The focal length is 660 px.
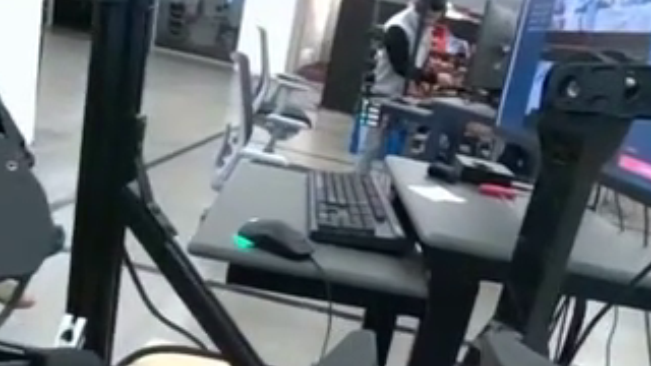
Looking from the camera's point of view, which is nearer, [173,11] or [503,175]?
[503,175]

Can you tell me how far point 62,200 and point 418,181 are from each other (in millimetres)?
2741

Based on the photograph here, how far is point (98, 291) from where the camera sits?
0.59 metres

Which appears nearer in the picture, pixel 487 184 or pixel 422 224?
pixel 422 224

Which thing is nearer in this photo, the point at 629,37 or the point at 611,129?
the point at 611,129

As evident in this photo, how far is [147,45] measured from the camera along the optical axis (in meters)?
0.55

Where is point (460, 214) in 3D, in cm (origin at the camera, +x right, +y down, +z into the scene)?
(23.3, 5.5, 112.7)

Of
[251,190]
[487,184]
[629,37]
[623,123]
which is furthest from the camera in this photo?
[487,184]

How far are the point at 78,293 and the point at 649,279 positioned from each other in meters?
0.85

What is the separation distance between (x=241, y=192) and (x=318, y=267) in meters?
0.31

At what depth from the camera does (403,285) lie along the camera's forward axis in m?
0.97

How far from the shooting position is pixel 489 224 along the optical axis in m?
1.10

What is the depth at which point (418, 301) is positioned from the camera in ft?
3.19

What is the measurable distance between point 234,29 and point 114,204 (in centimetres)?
508.9

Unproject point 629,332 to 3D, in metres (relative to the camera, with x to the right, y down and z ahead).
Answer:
(1.667, 0.815, 3.463)

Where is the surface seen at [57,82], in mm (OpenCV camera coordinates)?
(-2055, -765, 5342)

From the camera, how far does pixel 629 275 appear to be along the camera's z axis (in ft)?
3.31

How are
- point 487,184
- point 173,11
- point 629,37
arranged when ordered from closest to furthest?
1. point 629,37
2. point 487,184
3. point 173,11

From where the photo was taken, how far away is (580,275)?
3.283ft

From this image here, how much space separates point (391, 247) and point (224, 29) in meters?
4.70

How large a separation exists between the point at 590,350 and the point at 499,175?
7.092 feet

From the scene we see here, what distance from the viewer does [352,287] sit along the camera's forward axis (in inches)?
37.68

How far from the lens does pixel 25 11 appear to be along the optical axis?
13.305 feet
